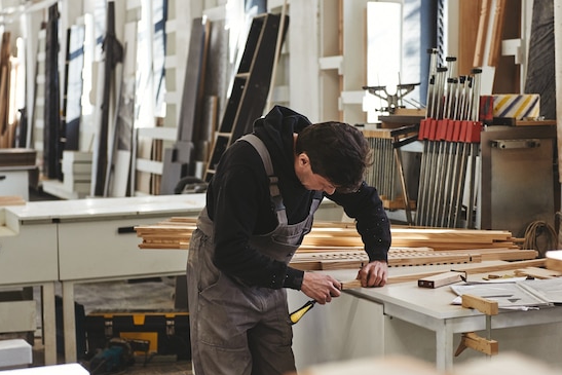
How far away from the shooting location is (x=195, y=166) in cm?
882

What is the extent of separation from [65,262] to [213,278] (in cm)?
190

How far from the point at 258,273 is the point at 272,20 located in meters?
4.62

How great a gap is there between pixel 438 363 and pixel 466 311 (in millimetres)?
187

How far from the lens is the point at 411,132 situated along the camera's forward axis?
454 centimetres

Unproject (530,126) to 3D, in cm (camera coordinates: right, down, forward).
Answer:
(115, -28, 419)

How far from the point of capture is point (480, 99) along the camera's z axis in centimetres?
423

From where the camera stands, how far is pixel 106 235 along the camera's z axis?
16.3ft

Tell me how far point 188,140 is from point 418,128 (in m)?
4.67

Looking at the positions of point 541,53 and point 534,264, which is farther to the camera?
point 541,53

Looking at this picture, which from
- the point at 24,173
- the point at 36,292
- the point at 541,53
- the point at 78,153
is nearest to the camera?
the point at 541,53

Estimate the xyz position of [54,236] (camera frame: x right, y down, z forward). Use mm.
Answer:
(-1208, 264, 4847)

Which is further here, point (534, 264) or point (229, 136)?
point (229, 136)

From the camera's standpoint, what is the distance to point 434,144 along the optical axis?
437 centimetres

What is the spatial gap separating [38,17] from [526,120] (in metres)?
12.6

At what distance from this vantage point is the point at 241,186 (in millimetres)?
2944

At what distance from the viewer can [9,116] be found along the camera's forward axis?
17059 mm

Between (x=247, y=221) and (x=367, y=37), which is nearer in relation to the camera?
(x=247, y=221)

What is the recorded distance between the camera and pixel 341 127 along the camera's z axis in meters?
2.81

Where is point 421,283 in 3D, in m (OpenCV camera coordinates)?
(0.51, 0.34, 3.27)

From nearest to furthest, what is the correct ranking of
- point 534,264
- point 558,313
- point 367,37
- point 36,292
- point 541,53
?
1. point 558,313
2. point 534,264
3. point 541,53
4. point 367,37
5. point 36,292

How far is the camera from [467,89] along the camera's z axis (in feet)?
14.0

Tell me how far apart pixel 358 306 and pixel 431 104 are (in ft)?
4.95
